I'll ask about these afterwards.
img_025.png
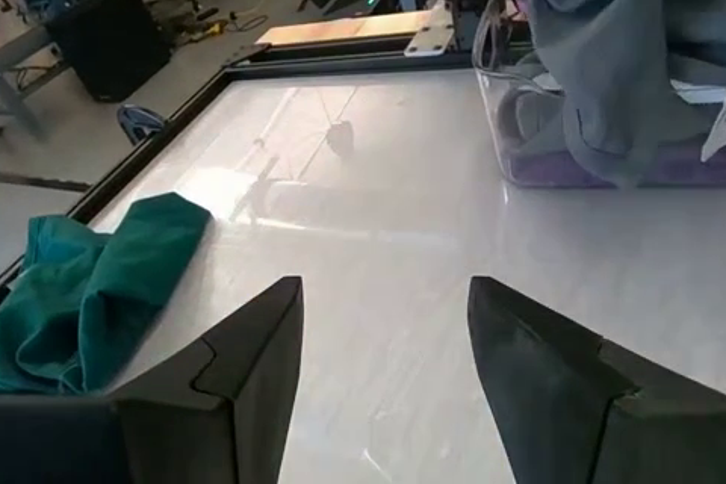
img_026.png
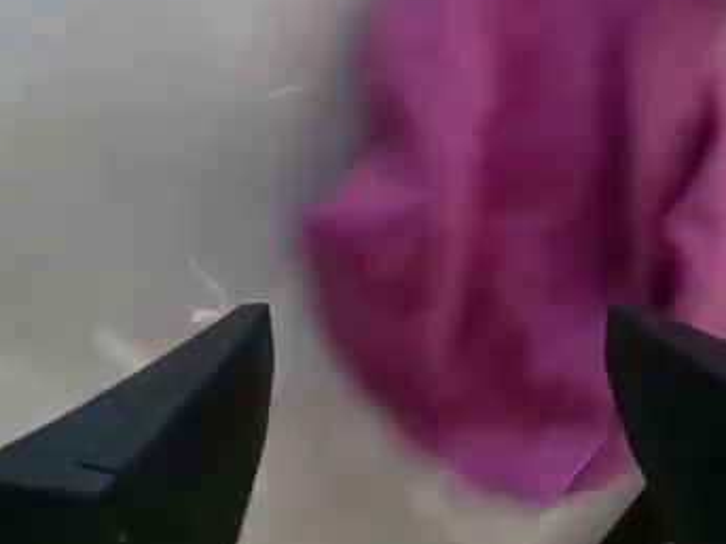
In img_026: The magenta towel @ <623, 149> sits 8.4 cm from the gripper's fingertips.
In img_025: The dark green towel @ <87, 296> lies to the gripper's left.
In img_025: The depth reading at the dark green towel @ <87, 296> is 35.0 cm.
